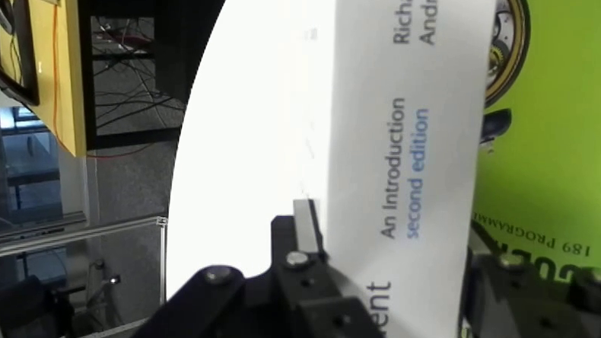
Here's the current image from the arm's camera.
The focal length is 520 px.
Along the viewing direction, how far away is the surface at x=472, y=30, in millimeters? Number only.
117
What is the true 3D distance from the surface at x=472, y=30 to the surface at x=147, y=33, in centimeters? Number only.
234.1
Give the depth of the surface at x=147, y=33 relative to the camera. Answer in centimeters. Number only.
227.3
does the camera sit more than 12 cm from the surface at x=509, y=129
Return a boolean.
true
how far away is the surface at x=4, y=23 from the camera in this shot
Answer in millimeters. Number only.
1408
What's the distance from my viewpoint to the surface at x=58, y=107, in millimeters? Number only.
1109
